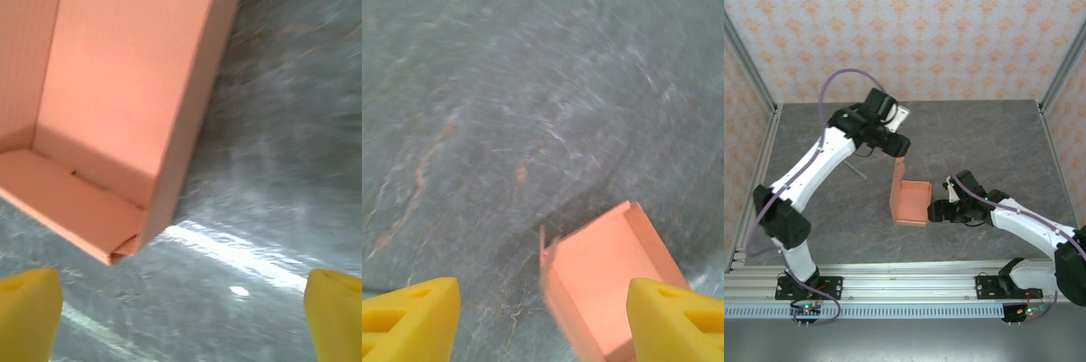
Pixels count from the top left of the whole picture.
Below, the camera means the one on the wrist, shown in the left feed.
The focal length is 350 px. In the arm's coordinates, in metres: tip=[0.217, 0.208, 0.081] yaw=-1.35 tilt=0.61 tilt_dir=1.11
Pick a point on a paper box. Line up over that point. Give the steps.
Paper box: pixel (116, 78)
Spot straight below the gripper: (253, 225)
Error right in the image ≈ -0.069 m
Error up in the image ≈ 0.067 m
Image right, in the arm's axes = (cos(yaw), sin(yaw)) = (cos(-1.35), sin(-1.35)) = (0.219, -0.976)
Image up, in the arm's axes = (-sin(yaw), cos(yaw)) = (0.976, 0.219)
Move = error right × image right + error up × image up = -0.069 × (0.219, -0.976) + 0.067 × (0.976, 0.219) = (0.050, 0.082) m
New position = tip + move = (0.217, 0.208) + (0.050, 0.082) = (0.267, 0.290) m
Distance to move = √(0.050² + 0.082²) = 0.096 m
Already lined up (within 0.02 m)? 0.096 ≥ 0.02, so no
